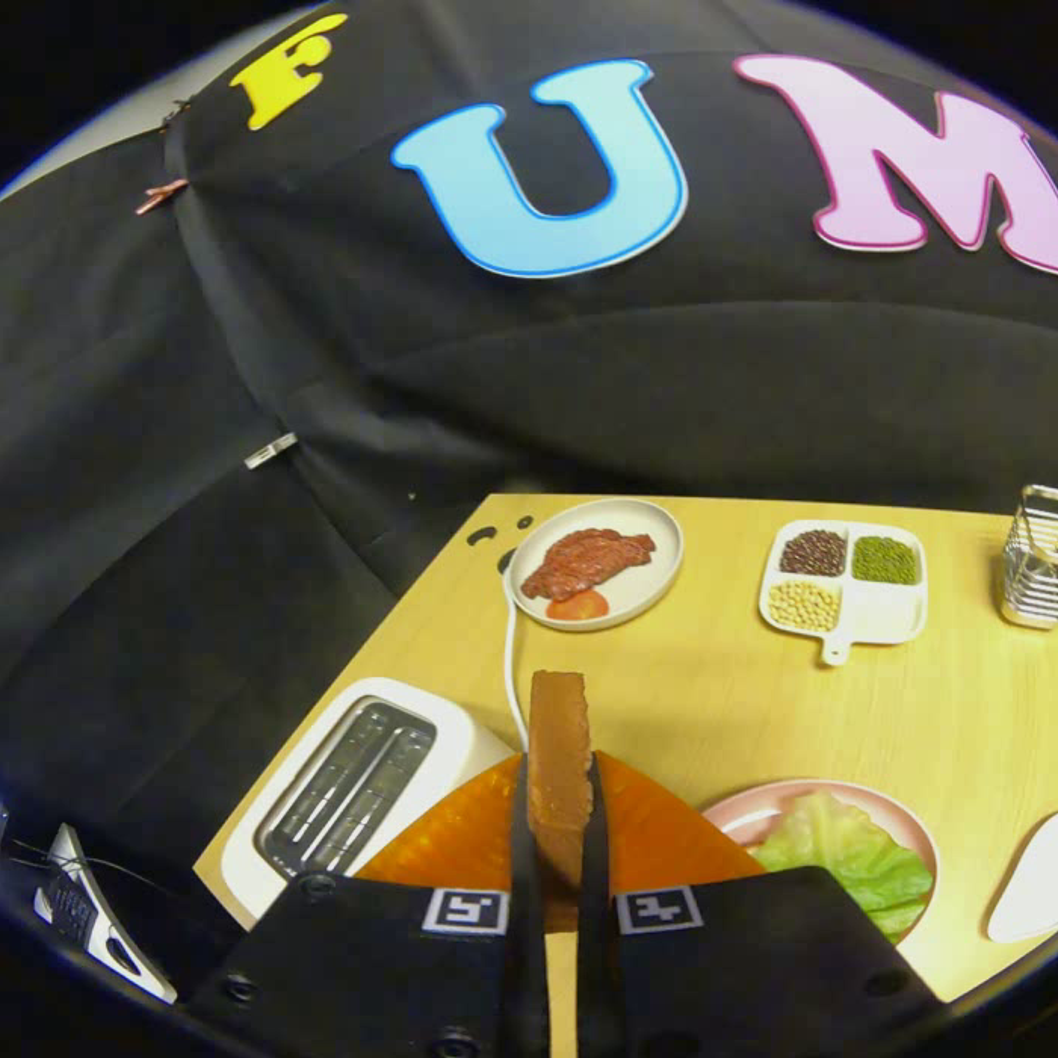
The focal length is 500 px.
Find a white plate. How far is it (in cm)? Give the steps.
Pixel: (631, 516)
Edge pixels: (509, 587), (682, 544)
Span in the image = sqrt((682 - 509)**2 + (587 - 544)**2) = 178 px
True span ~ 21.6 cm
Distance from the camera = focal length * true span / span in the image = 500 * 21.6 / 178 = 60.7 cm
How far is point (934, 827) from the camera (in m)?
0.23
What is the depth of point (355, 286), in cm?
60.9
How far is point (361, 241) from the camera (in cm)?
53.5
